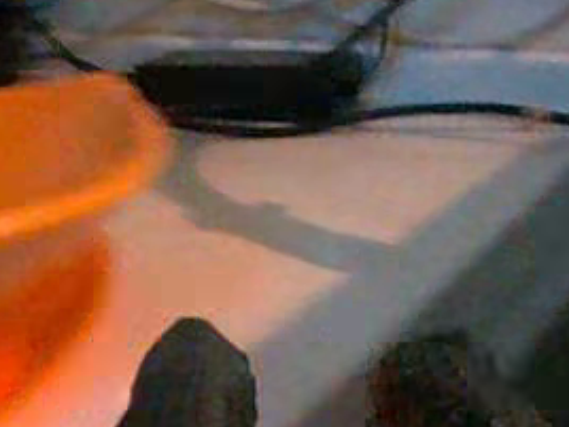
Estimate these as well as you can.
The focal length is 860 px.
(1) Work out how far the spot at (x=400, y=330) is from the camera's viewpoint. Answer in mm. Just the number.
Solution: 254
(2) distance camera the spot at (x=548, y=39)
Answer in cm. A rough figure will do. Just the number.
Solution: 46
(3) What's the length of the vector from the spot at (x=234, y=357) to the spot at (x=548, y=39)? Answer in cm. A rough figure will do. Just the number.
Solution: 40
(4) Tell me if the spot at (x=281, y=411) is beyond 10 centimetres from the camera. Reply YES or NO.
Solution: YES
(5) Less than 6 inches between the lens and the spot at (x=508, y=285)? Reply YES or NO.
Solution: NO
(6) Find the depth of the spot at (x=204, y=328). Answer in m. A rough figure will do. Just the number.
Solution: 0.10
